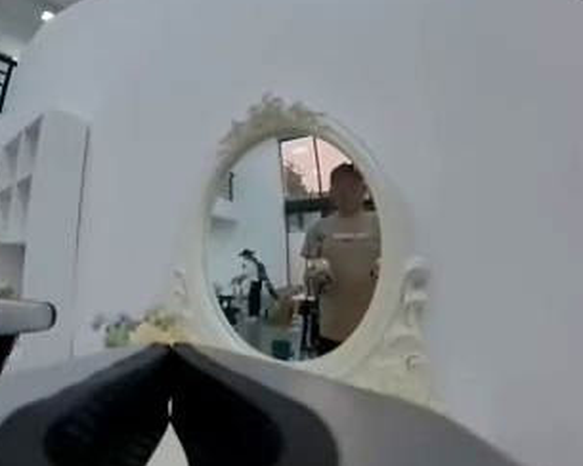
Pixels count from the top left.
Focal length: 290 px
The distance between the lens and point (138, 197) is 0.971 m.
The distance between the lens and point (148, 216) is 0.941 m.
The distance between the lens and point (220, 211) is 0.849 m.
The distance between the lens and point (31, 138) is 1.019 m.
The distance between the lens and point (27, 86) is 1.723 m.
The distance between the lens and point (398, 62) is 0.704 m.
